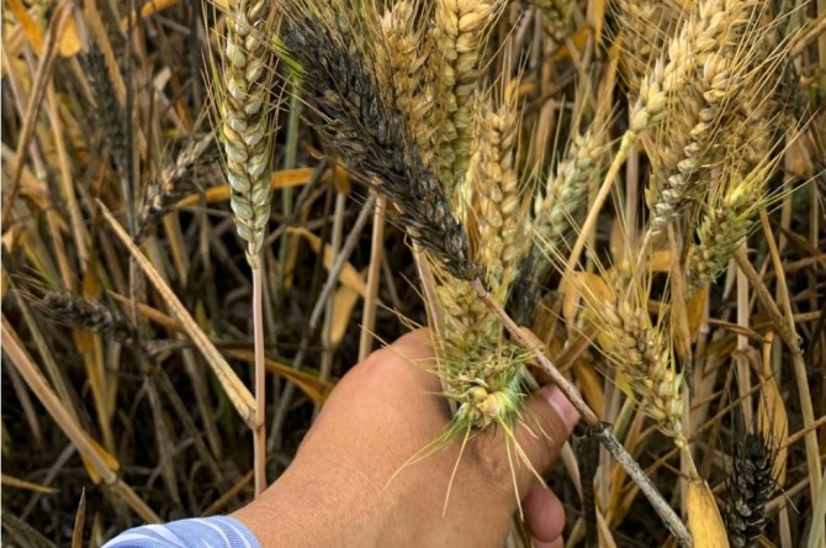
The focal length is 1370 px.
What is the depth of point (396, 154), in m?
0.376
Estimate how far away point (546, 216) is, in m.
0.475
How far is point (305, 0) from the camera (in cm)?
37.4
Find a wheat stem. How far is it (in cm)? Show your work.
Position in the image: (260, 386)
Endpoints: (258, 268), (260, 493)
Span in the image = sqrt((260 - 258)^2 + (493 - 268)^2) = 225 px
True span ≈ 7.5 cm
Distance = focal length * true span / span in the image = 1370 * 7.5 / 225 = 45.7 cm
